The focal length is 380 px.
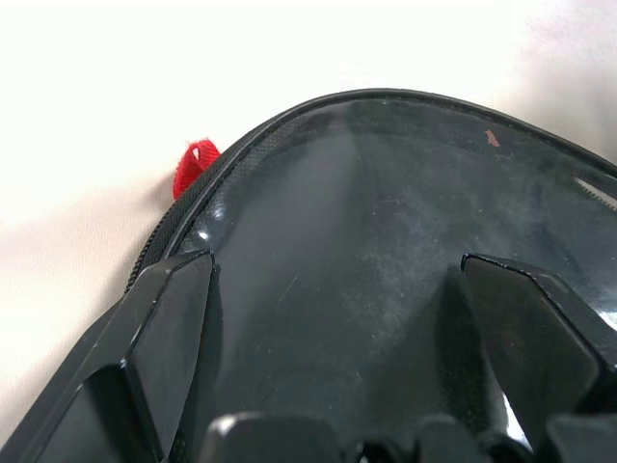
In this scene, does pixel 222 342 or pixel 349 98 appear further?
pixel 349 98

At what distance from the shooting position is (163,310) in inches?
2.65

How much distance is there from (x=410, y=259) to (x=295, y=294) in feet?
0.12

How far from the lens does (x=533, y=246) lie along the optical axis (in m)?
0.12

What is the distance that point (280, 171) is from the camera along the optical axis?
0.12 meters

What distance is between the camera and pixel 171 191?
132mm

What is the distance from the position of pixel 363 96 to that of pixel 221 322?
10.1 cm

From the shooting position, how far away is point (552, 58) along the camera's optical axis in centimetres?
22.2

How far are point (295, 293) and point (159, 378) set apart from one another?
0.04 meters

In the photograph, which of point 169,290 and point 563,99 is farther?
point 563,99

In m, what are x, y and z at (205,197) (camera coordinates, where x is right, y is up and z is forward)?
(-0.029, 0.010, 0.107)

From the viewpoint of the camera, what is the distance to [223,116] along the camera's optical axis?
0.16 meters

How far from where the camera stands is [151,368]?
2.48 inches

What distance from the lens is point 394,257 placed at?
4.47 inches

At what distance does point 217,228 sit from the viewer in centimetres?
10.6

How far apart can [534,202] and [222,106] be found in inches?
5.02

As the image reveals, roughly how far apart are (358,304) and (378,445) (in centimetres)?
4.3

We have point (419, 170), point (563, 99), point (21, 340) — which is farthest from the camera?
point (563, 99)

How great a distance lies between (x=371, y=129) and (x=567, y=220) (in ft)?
0.25

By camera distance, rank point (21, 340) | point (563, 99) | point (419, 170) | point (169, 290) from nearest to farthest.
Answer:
1. point (169, 290)
2. point (21, 340)
3. point (419, 170)
4. point (563, 99)

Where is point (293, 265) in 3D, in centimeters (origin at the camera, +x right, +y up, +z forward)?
(-0.4, -0.9, 10.6)

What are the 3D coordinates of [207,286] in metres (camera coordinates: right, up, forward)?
(-0.025, -0.013, 0.095)

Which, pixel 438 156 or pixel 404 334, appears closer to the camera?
pixel 404 334
